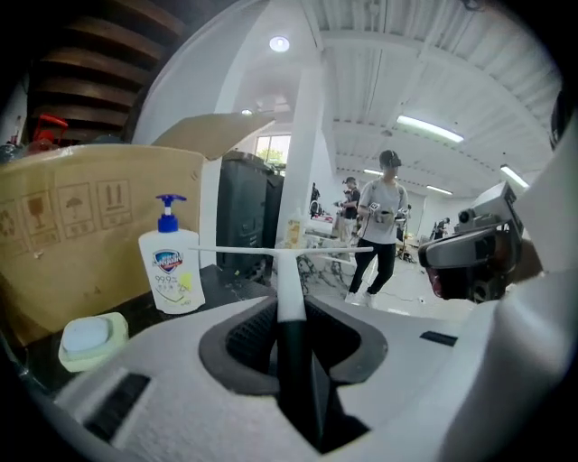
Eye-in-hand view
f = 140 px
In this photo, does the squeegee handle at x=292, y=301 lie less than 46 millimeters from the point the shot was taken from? No
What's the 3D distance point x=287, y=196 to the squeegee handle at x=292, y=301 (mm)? The distance from point x=287, y=196 to the squeegee handle at x=292, y=301 is 1226 millimeters.
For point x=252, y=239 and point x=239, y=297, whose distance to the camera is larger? Between point x=252, y=239 and point x=239, y=297, the object deeper in the scene is point x=252, y=239.
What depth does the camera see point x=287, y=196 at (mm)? Point x=287, y=196 has a depth from the camera of 1266 millimeters.
